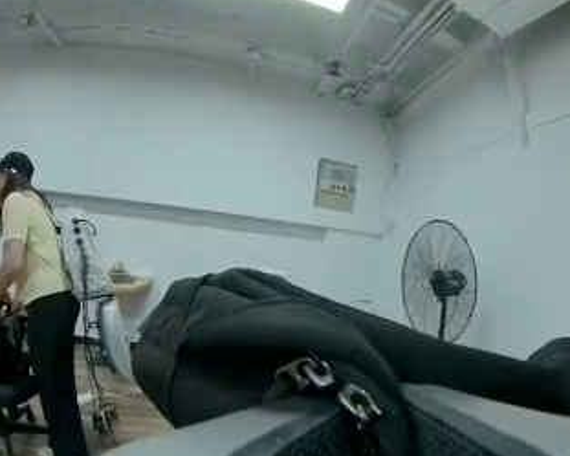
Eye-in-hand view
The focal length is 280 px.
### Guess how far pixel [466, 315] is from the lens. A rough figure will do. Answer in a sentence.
The photo places pixel [466, 315] at a depth of 5 feet.

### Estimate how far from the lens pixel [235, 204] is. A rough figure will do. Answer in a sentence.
In this image, the depth of pixel [235, 204] is roughly 10 feet.

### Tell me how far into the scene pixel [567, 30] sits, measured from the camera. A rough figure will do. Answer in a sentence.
Seen from the camera, pixel [567, 30] lies at a depth of 3 feet.

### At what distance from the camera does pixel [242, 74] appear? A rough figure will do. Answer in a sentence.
From where the picture was taken, pixel [242, 74] is about 10 feet away.

